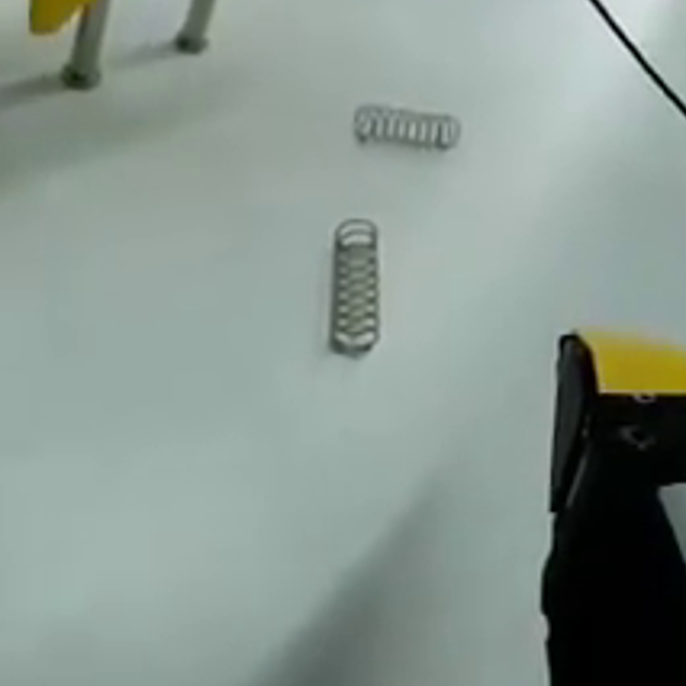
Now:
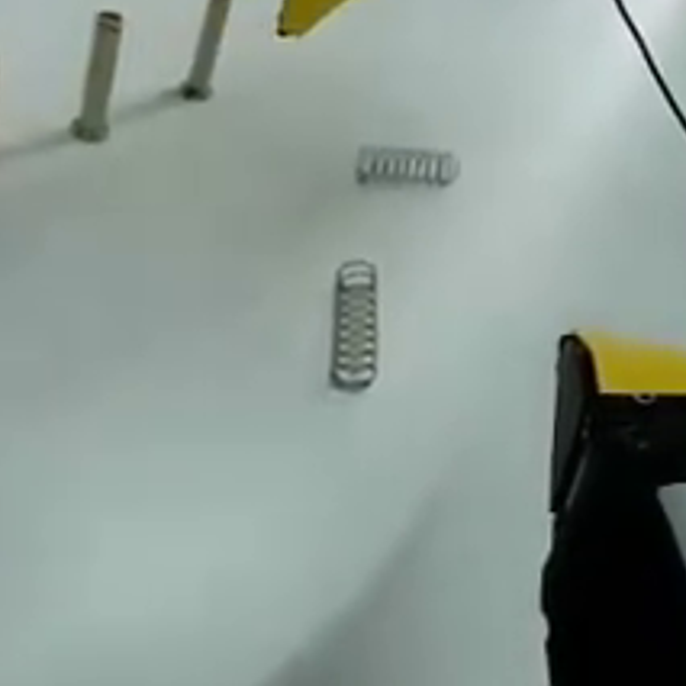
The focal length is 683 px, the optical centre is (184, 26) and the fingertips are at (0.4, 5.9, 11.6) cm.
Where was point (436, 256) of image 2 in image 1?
[437, 219]
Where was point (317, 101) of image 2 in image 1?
[316, 58]
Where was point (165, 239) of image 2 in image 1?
[159, 192]
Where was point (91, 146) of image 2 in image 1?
[82, 93]
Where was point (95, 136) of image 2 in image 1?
[86, 83]
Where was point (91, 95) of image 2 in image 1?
[83, 41]
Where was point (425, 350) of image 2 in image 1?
[426, 316]
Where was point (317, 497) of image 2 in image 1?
[315, 470]
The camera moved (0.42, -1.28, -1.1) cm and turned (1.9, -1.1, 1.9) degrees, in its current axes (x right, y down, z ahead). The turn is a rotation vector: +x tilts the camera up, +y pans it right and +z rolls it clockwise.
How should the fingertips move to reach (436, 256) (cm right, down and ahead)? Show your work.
Match in image 1: (437, 219)
Lens distortion: too large to triangulate
Depth by eye ≈ 27.0 cm
Right of the camera ≈ 10.9 cm
Down from the camera ≈ 10.0 cm
Offset = (right, down, depth) - fingertips = (10.9, 10.0, 27.0) - (0.4, 5.9, 11.6) = (10.5, 4.1, 15.4) cm
Between the fingers? no
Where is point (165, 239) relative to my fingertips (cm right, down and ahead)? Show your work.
Match in image 1: (159, 192)
Lens distortion: too large to triangulate
Depth by eye ≈ 25.2 cm
Right of the camera ≈ -0.7 cm
Down from the camera ≈ 8.2 cm
Offset = (right, down, depth) - fingertips = (-0.7, 8.2, 25.2) - (0.4, 5.9, 11.6) = (-1.1, 2.3, 13.6) cm
Between the fingers? no
